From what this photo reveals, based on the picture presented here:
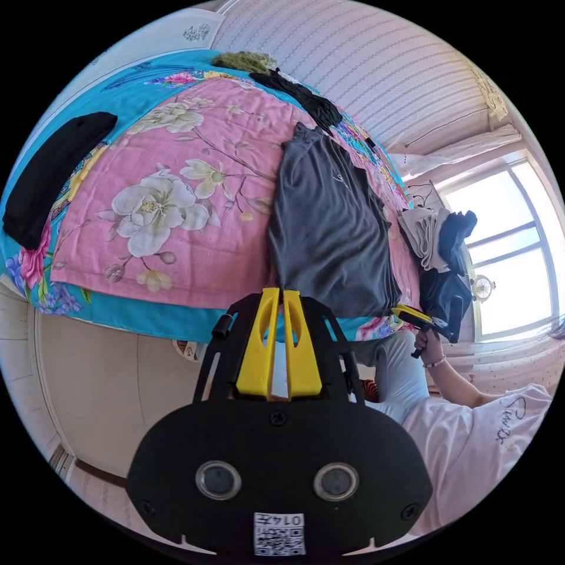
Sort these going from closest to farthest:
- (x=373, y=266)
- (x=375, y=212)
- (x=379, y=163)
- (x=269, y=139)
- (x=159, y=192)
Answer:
1. (x=159, y=192)
2. (x=269, y=139)
3. (x=373, y=266)
4. (x=375, y=212)
5. (x=379, y=163)

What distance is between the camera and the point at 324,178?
1.135 feet

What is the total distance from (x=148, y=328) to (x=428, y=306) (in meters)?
0.97

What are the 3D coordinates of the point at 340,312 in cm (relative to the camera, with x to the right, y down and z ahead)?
(10.8, 5.0, 31.4)

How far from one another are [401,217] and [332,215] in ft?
1.92

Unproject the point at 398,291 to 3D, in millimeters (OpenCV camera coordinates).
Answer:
(351, 11, 446)

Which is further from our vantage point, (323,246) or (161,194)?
(323,246)

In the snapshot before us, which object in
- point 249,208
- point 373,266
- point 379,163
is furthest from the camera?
point 379,163

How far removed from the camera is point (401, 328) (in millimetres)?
557

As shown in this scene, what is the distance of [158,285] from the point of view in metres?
0.16

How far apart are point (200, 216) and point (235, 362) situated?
0.18 meters

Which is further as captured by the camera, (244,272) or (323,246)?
(323,246)

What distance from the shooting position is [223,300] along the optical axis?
20.2cm

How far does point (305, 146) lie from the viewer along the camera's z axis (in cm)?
32.3

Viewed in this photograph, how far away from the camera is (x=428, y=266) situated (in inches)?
22.75

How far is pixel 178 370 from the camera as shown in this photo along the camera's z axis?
0.53 metres

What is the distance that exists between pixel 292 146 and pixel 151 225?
0.34 metres

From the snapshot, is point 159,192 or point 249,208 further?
point 249,208

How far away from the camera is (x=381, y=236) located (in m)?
0.45

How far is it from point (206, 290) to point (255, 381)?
0.16 meters

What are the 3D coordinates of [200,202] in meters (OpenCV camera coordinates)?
(-0.108, -0.109, 0.180)

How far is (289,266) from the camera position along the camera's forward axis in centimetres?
25.8

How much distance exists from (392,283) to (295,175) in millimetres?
394
